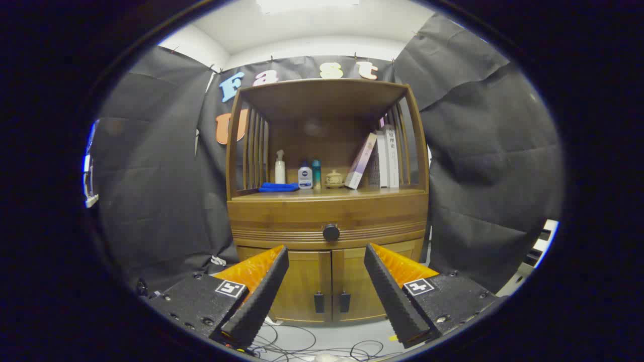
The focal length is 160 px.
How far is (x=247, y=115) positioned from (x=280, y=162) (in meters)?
0.286

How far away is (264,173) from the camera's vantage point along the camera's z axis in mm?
691

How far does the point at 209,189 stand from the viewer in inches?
40.86

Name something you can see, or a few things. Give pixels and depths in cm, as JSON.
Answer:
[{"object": "white spray bottle", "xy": [279, 168], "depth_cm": 68.5}, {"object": "countertop", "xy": [397, 192], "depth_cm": 41.7}, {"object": "little round pot", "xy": [334, 179], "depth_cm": 65.8}, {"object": "round dark knob", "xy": [330, 232], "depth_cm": 35.2}]

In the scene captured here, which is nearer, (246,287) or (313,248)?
(246,287)

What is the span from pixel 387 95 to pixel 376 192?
0.387 m

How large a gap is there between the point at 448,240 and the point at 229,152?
3.744 ft

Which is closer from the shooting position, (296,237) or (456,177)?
(296,237)

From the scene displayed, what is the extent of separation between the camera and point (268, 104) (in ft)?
1.642

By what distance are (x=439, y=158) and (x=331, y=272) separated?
0.984m

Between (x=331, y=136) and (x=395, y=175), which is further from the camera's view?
(x=331, y=136)

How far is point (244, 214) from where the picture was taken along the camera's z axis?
369 mm

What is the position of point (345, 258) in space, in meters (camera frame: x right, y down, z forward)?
(0.048, 0.218, 0.371)

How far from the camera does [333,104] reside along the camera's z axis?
21.74 inches

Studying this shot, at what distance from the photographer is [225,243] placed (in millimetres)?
1038

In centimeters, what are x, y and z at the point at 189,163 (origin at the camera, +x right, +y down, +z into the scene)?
(-104.7, -18.3, 89.0)

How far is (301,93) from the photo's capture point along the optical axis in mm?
452

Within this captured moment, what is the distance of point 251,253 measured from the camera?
369 mm
